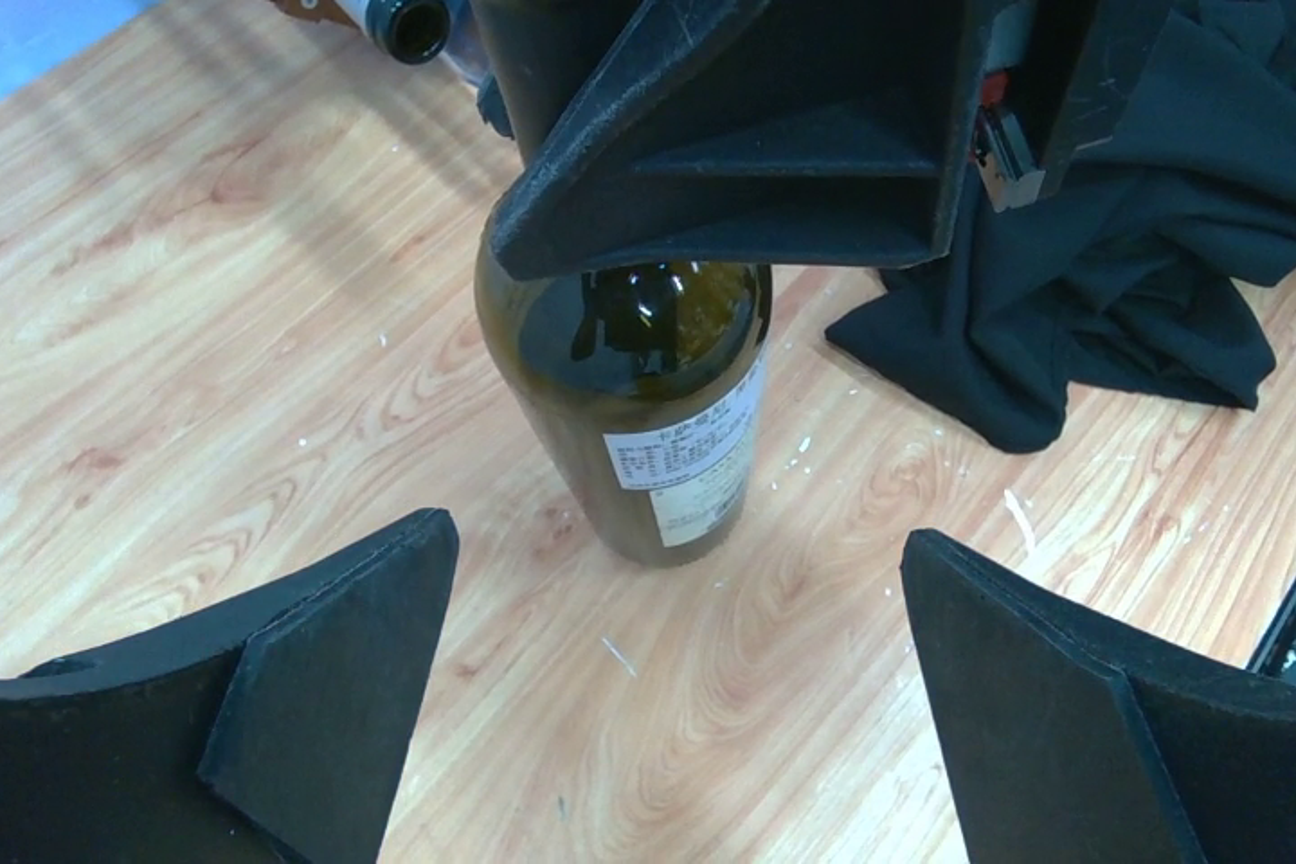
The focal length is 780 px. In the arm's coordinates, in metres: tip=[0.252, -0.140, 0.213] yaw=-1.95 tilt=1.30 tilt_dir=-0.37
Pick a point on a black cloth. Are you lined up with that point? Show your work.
Black cloth: pixel (1257, 162)
Spot straight below the gripper: (689, 680)
Gap right in the image ≈ 0.250 m
Gap up in the image ≈ 0.215 m
Image right, in the arm's axes = (cos(yaw), sin(yaw)) = (cos(-1.95), sin(-1.95)) = (-0.370, -0.929)
Image up, in the arm's axes = (-sin(yaw), cos(yaw)) = (0.929, -0.370)
Move = gap right × image right + gap up × image up = 0.250 × (-0.370, -0.929) + 0.215 × (0.929, -0.370) = (0.107, -0.312) m
Target = tip + move = (0.252, -0.140) + (0.107, -0.312) = (0.359, -0.452) m
Length of the move = √(0.107² + (-0.312)²) = 0.330 m
Lined up (within 0.02 m)? 0.330 ≥ 0.02, so no
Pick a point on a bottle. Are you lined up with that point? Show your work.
Bottle: pixel (625, 346)
Spot straight below the gripper: (689, 680)
Gap right in the image ≈ -0.013 m
Gap up in the image ≈ 0.046 m
Image right, in the arm's axes = (cos(yaw), sin(yaw)) = (cos(-1.95), sin(-1.95)) = (-0.370, -0.929)
Image up, in the arm's axes = (-sin(yaw), cos(yaw)) = (0.929, -0.370)
Move = gap right × image right + gap up × image up = -0.013 × (-0.370, -0.929) + 0.046 × (0.929, -0.370) = (0.048, -0.005) m
Target = tip + move = (0.252, -0.140) + (0.048, -0.005) = (0.300, -0.145) m
Length of the move = √(0.048² + (-0.005)²) = 0.048 m
Lined up (within 0.02 m)? 0.048 ≥ 0.02, so no
